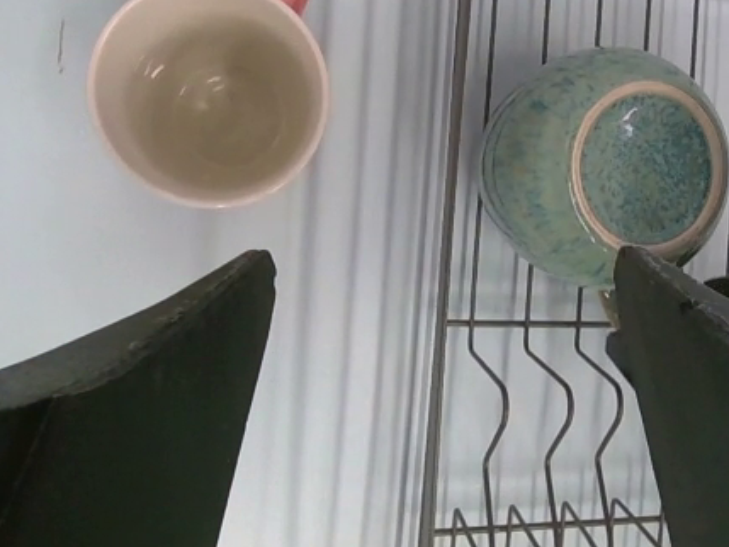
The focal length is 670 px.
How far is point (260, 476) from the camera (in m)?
0.333
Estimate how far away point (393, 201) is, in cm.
34.9
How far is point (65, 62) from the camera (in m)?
0.309
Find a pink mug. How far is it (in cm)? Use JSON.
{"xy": [208, 87], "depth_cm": 31.9}
